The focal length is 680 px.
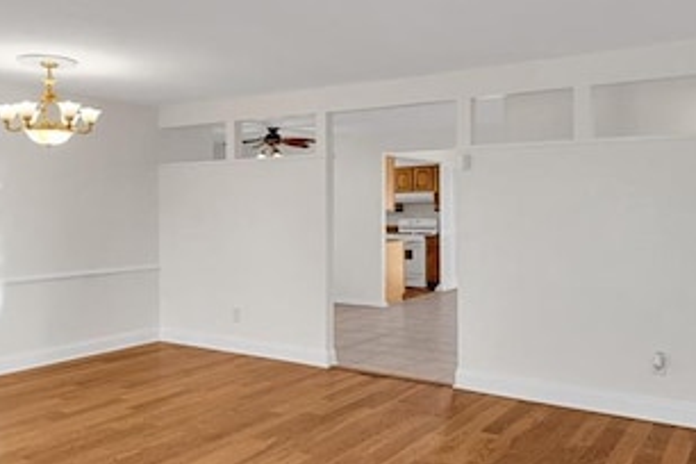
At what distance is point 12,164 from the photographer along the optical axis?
5.38 m

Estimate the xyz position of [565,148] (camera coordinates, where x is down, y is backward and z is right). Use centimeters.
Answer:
(-56, -466, 144)

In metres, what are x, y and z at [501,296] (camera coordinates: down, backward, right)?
(0.46, -4.91, 1.07)

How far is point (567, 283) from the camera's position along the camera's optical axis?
4670 mm

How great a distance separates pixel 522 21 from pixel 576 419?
8.07ft

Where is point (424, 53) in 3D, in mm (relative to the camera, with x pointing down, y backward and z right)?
(-1171, -4508, 487)

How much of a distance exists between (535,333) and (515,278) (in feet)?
1.29

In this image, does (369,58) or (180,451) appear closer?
(180,451)

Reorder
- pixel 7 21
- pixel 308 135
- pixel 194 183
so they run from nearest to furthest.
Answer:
1. pixel 7 21
2. pixel 194 183
3. pixel 308 135

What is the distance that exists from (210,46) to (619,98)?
8.83ft

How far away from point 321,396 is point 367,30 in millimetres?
2516

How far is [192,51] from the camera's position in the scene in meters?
4.33

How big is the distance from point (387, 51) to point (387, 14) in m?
0.81

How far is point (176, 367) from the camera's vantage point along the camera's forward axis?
5.64 metres

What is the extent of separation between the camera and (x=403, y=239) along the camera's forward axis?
11235 millimetres

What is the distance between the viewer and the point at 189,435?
13.0 feet

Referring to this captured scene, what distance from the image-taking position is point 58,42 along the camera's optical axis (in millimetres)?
4046

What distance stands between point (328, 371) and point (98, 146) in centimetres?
291

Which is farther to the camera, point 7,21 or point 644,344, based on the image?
point 644,344

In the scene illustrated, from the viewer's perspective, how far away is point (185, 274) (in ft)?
21.7

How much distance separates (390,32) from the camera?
4.00 meters

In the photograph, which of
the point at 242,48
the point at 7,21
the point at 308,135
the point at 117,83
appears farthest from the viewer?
the point at 308,135

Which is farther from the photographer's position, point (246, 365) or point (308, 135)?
point (308, 135)
